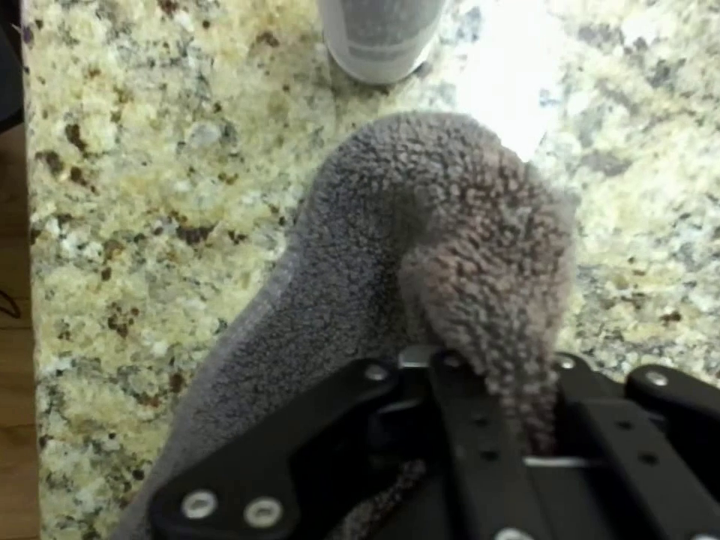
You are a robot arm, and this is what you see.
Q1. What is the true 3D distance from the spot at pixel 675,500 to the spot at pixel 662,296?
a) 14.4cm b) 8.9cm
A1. a

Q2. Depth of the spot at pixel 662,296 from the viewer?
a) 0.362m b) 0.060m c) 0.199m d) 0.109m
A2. c

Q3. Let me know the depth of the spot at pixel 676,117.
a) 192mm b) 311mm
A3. a

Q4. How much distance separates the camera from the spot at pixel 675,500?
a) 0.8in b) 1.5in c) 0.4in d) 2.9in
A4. d

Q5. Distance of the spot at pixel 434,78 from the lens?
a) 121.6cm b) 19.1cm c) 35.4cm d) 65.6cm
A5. b

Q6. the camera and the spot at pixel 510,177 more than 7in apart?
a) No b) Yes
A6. a

